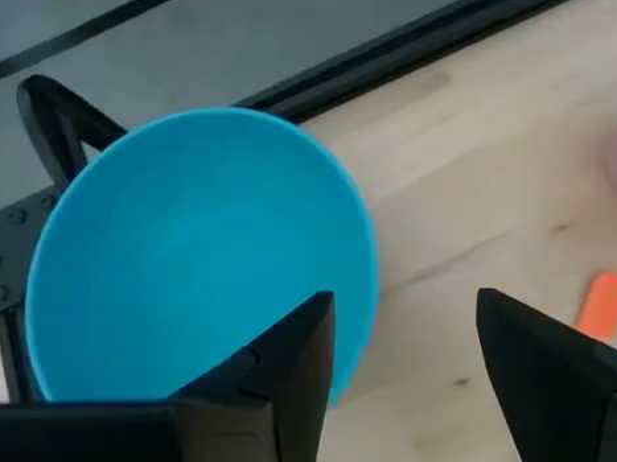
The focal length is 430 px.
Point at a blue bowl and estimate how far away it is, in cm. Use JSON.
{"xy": [200, 251], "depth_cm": 23.8}
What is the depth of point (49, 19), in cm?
142.8
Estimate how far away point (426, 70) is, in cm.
27.2
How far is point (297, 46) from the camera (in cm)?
120.8
